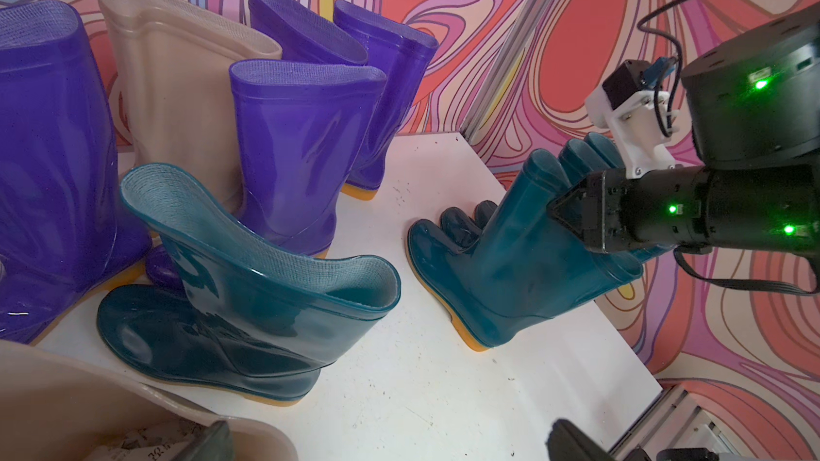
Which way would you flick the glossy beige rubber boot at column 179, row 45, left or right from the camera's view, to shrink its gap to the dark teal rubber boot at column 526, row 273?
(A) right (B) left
A
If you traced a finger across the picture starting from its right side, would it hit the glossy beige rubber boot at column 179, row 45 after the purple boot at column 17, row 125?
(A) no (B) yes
A
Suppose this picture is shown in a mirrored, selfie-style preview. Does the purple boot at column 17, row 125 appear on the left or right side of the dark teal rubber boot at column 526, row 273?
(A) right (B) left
A
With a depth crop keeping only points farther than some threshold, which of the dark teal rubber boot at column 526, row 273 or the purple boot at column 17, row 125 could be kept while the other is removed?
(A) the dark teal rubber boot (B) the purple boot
A
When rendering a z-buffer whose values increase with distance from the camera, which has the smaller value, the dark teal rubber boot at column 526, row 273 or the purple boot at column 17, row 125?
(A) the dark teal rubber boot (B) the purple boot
B
